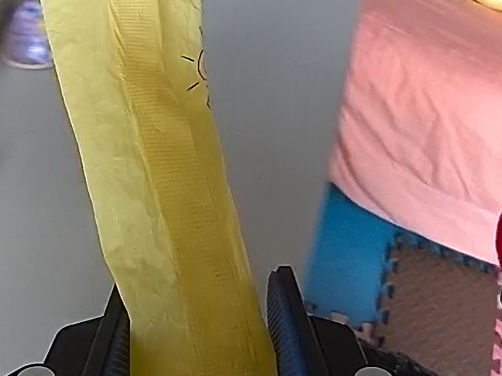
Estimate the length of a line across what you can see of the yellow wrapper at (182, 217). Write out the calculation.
Real span ≈ 3.0 cm
Opposite edges: (97, 232), (235, 208)
Span in the image = √((235 − 97)² + (232 − 208)²) = 140 px
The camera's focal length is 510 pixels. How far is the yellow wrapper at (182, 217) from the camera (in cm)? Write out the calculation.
Depth = focal length × real span ÷ span in the image = 510 × 3.0 ÷ 140 = 10.9 cm
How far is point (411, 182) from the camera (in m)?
0.927
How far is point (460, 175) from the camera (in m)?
0.876
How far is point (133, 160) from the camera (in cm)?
10.4
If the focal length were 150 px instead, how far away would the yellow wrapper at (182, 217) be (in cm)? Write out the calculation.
Depth = focal length × real span ÷ span in the image = 150 × 3.0 ÷ 140 = 3.2 cm
